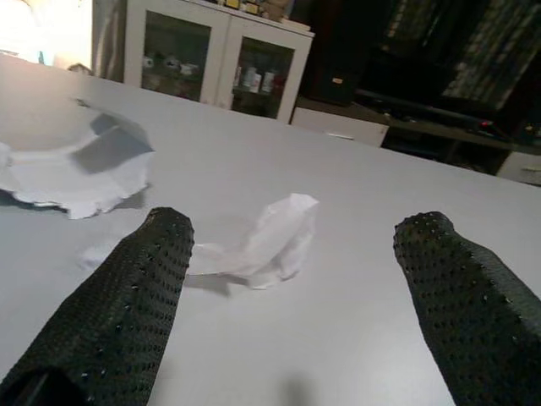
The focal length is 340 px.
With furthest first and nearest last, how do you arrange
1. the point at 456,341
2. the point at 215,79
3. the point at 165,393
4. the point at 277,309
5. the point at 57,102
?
the point at 215,79 > the point at 57,102 > the point at 277,309 > the point at 165,393 > the point at 456,341

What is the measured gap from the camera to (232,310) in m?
0.201

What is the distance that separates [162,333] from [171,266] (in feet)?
0.051

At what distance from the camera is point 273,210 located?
227mm

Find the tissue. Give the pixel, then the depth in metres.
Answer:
[270, 242], 0.225 metres

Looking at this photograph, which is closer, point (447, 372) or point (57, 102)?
point (447, 372)

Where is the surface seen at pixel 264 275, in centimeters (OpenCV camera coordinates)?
(-0.5, 5.3, 23.6)

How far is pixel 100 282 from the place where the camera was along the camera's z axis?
6.4cm

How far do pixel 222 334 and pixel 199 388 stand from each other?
3.3 cm

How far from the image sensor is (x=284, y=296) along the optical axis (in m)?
0.223

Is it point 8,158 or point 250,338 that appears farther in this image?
point 8,158

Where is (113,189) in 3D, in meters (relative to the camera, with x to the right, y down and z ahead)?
(-0.126, -0.007, 0.271)

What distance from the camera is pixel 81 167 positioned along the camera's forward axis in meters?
0.301

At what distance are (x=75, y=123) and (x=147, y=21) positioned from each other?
0.936 metres

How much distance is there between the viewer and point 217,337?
183mm

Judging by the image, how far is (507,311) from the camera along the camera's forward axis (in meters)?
0.061

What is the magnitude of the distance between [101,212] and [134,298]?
0.216 metres

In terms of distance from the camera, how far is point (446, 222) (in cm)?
9.0
